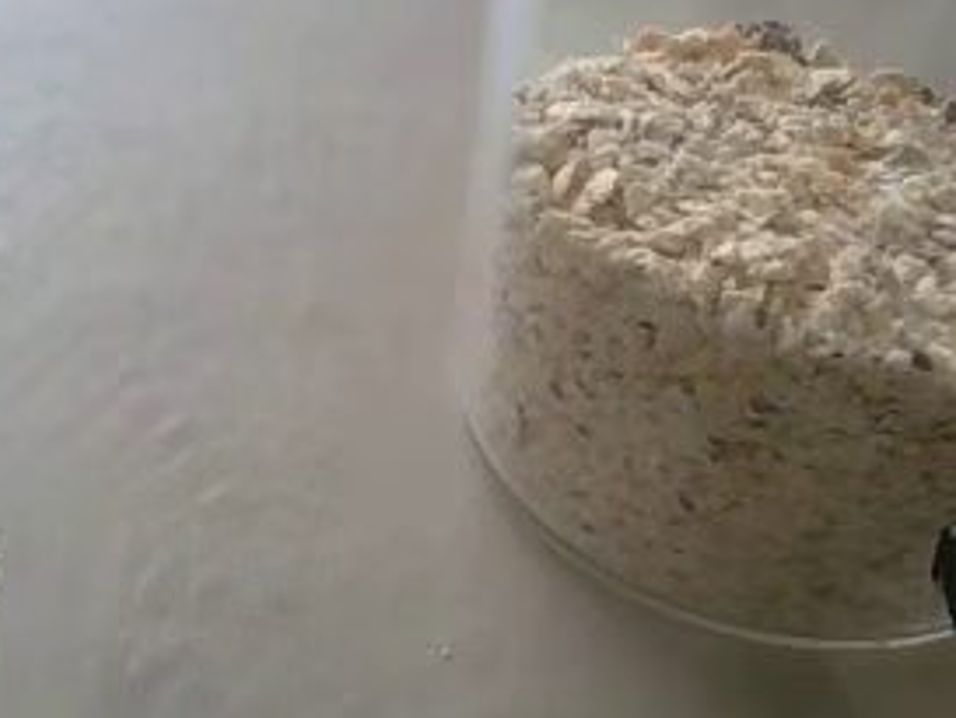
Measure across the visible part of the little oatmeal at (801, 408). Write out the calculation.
True size ≈ 5.5 cm
Edge pixels: (749, 634), (881, 68)
Size in the image = √((881 − 749)² + (634 − 68)²) = 581 px
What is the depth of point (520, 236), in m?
0.119
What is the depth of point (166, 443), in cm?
13.7
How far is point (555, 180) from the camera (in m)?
0.117
